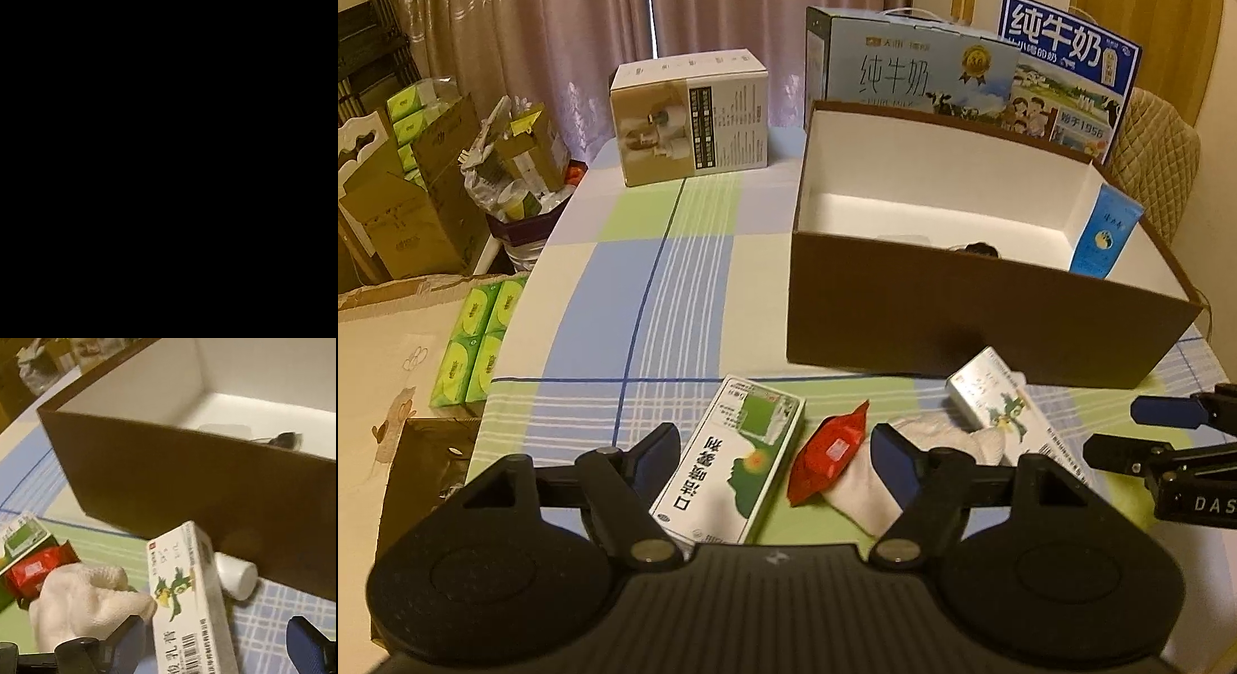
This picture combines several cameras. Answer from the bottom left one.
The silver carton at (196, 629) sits 8.0 in from the camera.
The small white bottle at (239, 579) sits 9.5 in from the camera.
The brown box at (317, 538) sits 8.0 in from the camera.
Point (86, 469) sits 11.6 in from the camera.
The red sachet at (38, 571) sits 10.7 in from the camera.
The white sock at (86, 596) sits 8.5 in from the camera.
